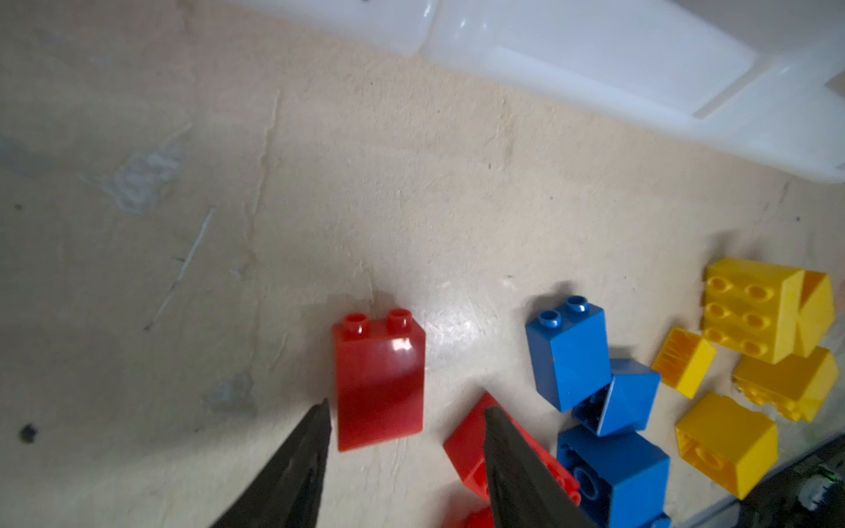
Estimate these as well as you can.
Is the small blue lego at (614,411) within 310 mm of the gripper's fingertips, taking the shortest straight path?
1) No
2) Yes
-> 2)
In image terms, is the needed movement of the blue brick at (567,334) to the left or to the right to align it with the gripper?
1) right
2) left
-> 2)
